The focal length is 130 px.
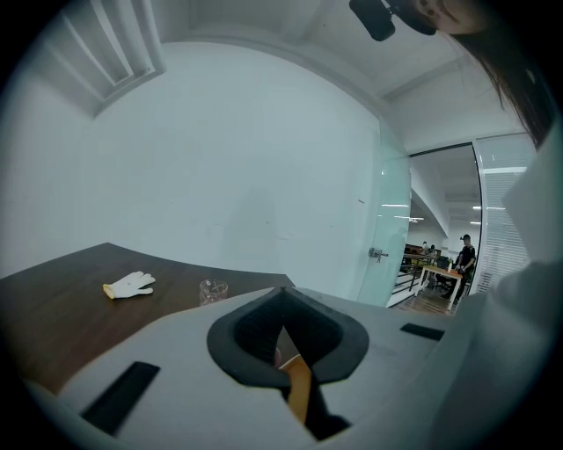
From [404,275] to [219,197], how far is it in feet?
14.60

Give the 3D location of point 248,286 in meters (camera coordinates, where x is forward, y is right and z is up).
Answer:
(0.597, -0.171, -0.309)

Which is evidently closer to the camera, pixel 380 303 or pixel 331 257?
pixel 331 257

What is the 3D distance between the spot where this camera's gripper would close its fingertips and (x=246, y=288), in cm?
56.3

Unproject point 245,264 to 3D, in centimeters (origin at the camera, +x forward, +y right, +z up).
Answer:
(78.5, -23.5, -25.9)

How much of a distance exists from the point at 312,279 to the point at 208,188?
37.83 inches

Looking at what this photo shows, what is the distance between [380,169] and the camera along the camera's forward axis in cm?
117.1

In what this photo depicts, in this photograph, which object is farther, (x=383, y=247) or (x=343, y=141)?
(x=383, y=247)

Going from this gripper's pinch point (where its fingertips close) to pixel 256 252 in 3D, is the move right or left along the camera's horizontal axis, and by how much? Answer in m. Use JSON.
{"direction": "left", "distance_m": 0.179}

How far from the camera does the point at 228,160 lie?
70.8 centimetres

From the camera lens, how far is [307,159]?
894 mm

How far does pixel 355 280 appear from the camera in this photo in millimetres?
1188

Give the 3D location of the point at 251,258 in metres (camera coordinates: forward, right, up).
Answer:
(0.796, -0.203, -0.221)

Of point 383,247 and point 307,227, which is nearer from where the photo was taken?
point 307,227

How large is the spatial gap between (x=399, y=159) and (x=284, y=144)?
1586 millimetres

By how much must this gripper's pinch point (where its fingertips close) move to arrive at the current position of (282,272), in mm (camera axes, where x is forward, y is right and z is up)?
(770, -15, -282)

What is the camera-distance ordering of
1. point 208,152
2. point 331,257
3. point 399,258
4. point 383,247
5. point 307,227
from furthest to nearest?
1. point 399,258
2. point 383,247
3. point 331,257
4. point 307,227
5. point 208,152

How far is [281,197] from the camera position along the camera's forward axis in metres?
0.84

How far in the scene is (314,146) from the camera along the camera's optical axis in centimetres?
91.0

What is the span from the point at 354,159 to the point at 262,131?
83.9 centimetres

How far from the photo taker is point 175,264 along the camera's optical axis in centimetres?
59.5

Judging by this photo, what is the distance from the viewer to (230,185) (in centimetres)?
72.5

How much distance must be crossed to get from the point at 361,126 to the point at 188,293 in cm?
190.2

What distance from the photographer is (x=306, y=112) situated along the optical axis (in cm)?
87.1

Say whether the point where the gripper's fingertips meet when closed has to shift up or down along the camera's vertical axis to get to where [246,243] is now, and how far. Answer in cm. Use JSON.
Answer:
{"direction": "down", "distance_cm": 7.1}

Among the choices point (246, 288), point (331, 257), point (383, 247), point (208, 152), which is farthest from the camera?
point (383, 247)

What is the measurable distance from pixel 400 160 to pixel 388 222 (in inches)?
36.11
